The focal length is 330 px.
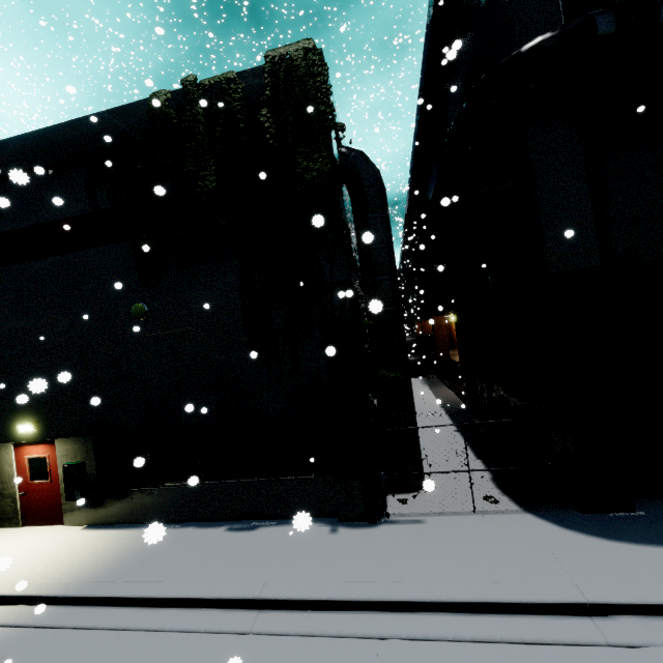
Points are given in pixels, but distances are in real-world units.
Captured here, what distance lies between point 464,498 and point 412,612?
134 inches

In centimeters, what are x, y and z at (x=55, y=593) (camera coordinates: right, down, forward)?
(-530, 502, 636)

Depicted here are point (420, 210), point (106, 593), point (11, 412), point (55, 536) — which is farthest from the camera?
point (420, 210)

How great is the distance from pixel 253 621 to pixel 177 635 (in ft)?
4.07

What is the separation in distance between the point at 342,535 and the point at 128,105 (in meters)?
11.7

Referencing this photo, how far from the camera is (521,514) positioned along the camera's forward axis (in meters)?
7.01

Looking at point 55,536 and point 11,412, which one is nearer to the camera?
point 55,536

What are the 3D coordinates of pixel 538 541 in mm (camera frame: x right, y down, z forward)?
(3811, 3869, 6113)

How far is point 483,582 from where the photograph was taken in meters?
5.27

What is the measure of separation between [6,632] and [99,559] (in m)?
1.60

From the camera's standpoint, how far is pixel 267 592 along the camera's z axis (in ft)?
18.6

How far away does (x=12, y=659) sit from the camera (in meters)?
5.32

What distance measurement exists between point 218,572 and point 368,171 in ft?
31.9

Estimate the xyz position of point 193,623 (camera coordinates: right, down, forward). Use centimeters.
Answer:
(-229, 483, 549)

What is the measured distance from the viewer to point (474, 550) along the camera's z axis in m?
6.09

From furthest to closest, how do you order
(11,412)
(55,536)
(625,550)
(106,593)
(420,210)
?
(420,210) → (11,412) → (55,536) → (106,593) → (625,550)

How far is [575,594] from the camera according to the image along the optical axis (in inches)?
191

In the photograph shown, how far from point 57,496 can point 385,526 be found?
357 inches

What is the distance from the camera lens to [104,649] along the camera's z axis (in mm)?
5293

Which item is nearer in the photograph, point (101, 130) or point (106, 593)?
point (106, 593)

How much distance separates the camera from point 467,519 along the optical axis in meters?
7.07

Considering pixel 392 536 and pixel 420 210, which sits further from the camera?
pixel 420 210

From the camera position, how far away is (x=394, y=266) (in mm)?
8852
